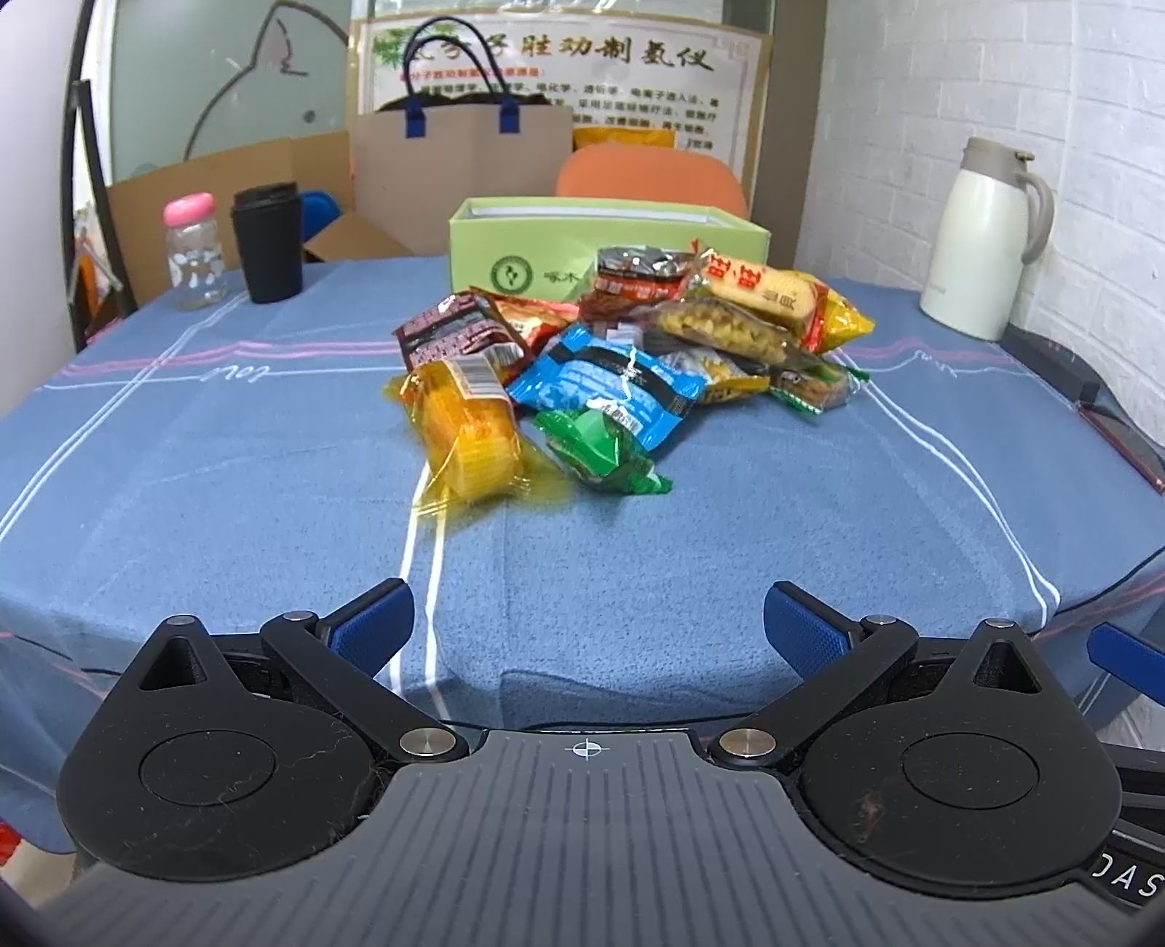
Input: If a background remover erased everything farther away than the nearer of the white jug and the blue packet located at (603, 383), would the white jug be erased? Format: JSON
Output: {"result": "yes"}
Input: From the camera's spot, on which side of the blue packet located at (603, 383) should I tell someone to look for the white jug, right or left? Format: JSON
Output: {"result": "right"}
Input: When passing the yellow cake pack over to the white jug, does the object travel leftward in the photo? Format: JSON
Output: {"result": "no"}
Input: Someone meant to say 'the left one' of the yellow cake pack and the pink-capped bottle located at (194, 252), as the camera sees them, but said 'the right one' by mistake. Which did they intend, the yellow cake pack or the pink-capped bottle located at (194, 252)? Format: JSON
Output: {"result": "the pink-capped bottle"}
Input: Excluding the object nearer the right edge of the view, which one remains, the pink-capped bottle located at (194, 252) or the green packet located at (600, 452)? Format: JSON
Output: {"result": "the pink-capped bottle"}
